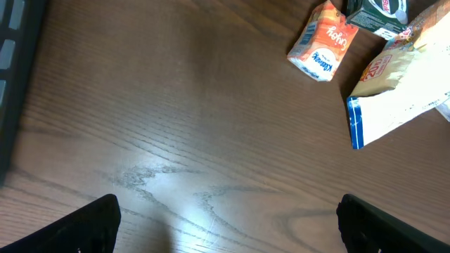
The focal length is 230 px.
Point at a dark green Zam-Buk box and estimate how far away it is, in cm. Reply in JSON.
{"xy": [378, 16], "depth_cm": 23.8}
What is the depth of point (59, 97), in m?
0.254
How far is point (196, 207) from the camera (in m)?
0.294
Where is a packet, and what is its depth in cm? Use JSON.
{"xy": [318, 52], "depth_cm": 24.4}
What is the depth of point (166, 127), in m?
0.273
